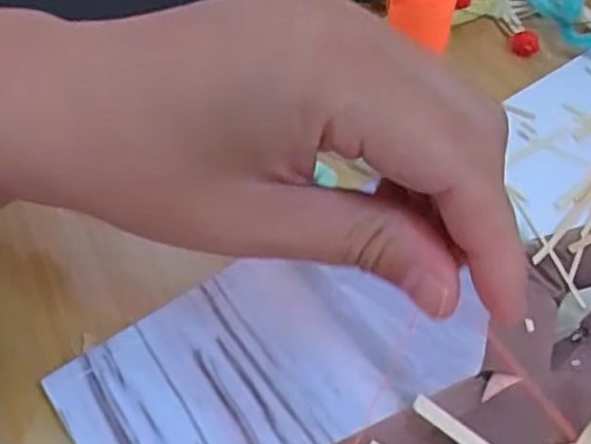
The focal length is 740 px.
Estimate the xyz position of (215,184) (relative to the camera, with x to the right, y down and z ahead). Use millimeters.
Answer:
(-18, -8, 165)

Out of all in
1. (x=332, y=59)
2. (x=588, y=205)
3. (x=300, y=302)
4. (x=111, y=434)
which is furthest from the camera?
(x=588, y=205)

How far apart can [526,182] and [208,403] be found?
165mm

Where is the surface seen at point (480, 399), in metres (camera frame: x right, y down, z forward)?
(0.065, 0.062, 0.264)

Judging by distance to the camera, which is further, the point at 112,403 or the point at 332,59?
the point at 112,403

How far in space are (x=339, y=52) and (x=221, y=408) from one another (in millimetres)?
145

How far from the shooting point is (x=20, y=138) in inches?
6.93

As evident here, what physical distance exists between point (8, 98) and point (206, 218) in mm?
56

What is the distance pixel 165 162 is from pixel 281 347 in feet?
0.41

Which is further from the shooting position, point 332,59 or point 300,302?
point 300,302

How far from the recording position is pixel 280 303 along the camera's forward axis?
0.28 metres

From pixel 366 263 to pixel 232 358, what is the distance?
9.9cm

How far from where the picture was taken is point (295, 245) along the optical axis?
0.592 feet

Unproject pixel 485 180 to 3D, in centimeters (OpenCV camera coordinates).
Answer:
(4.1, -0.9, 16.1)

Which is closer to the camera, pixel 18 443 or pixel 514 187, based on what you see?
pixel 18 443

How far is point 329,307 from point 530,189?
105 millimetres

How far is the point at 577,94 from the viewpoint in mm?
356

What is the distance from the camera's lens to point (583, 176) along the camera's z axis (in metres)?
0.32

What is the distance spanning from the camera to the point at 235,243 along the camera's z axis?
0.595 feet

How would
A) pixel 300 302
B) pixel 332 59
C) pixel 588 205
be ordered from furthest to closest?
pixel 588 205
pixel 300 302
pixel 332 59

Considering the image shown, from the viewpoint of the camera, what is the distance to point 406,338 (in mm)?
278

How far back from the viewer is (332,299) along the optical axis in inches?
11.24

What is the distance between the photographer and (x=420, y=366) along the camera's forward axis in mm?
271
